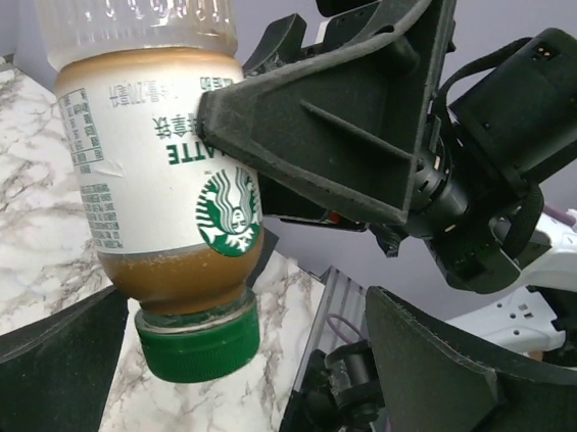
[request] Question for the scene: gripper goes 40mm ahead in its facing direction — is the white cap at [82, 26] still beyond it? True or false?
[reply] false
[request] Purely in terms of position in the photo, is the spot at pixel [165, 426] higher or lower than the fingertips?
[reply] lower
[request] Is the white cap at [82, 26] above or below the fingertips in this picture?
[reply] above
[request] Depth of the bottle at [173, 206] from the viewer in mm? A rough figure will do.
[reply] 104
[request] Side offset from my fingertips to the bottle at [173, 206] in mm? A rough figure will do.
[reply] left by 17
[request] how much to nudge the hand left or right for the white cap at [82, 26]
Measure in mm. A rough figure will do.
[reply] left by 38
